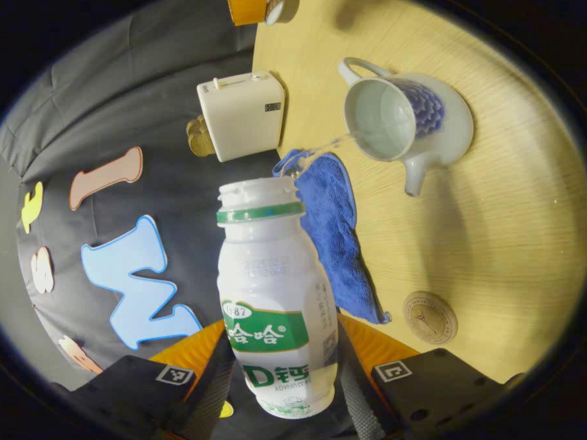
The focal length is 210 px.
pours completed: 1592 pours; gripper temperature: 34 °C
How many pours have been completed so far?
So far, 1592 pours have been completed.
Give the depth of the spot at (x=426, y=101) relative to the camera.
6.5 centimetres
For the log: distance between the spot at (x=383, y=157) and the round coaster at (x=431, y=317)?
25.3 centimetres
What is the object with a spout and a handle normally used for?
Pouring drinks such as tea
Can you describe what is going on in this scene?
A gripper is holding a white plastic bottle with a green label over a wood-grain table and a dark cloth. Near the bottle are a pale teapot with a blue pattern, a folded blue cloth and a boxy white appliance. Colourful letter-shaped cutouts and other small shapes are on the dark cloth.
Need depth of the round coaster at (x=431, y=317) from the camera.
20.2 centimetres
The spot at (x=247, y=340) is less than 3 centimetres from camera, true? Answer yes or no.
no
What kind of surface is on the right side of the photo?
A light wood-grain tabletop
